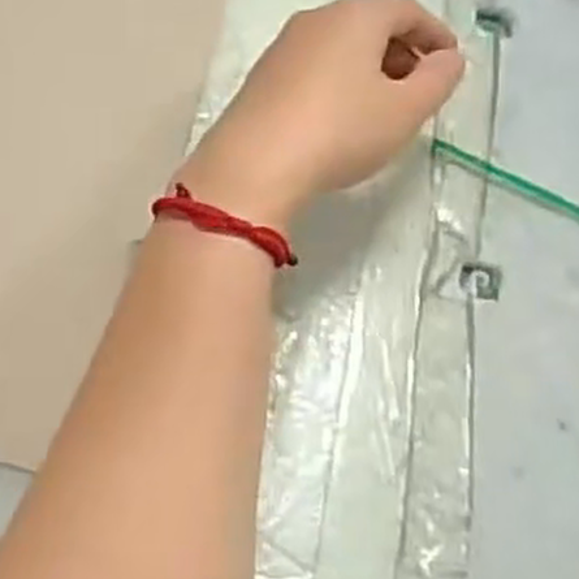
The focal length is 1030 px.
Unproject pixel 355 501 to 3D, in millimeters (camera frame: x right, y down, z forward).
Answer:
(24, 79, 404)

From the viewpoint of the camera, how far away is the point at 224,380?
349 millimetres

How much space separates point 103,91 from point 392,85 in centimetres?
14.0

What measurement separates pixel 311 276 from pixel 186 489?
13.0 cm

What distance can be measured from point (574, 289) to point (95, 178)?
0.214 metres

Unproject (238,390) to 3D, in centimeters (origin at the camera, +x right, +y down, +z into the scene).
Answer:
(-1.8, 3.4, 35.4)

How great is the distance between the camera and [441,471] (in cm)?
41.6

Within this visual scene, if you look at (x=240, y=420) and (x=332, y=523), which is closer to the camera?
(x=240, y=420)

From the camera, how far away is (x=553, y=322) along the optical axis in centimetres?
45.5

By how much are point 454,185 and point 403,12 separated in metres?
0.083

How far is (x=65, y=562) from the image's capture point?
32.1cm

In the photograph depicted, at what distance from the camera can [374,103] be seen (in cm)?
39.1

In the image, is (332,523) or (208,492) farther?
(332,523)

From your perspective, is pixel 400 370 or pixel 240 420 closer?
pixel 240 420

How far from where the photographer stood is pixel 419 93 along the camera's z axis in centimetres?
41.4

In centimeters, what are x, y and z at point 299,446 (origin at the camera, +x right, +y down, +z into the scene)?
(0.3, 6.0, 40.9)

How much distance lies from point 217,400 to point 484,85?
231mm

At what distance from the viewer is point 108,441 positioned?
335mm

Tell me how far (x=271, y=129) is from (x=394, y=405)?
4.92 inches

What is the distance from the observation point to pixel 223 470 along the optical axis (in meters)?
0.348

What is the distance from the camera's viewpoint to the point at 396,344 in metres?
0.433
